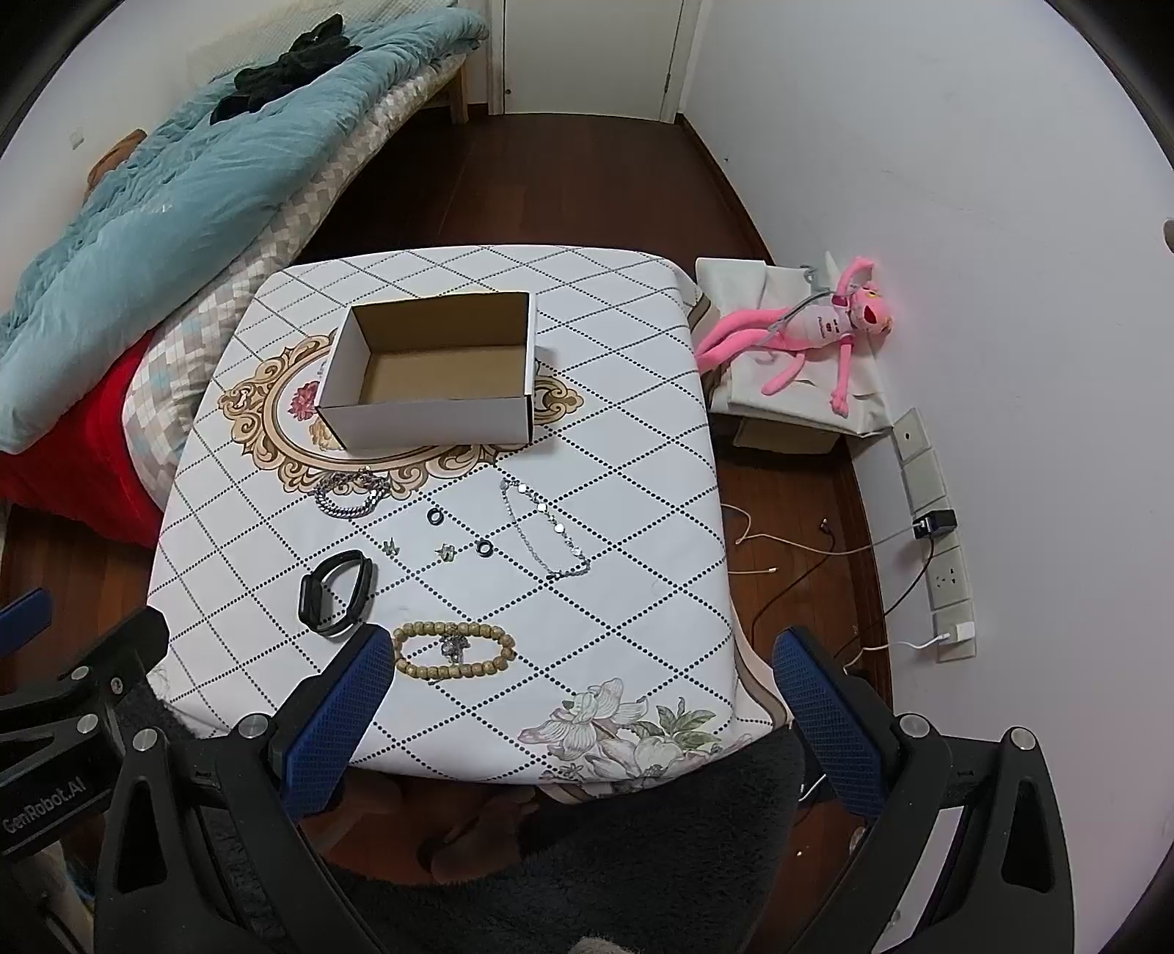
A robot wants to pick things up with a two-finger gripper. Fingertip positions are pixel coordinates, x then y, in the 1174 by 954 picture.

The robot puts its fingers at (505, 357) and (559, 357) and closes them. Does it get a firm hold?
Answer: Yes

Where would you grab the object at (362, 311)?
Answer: [[506, 357], [557, 357]]

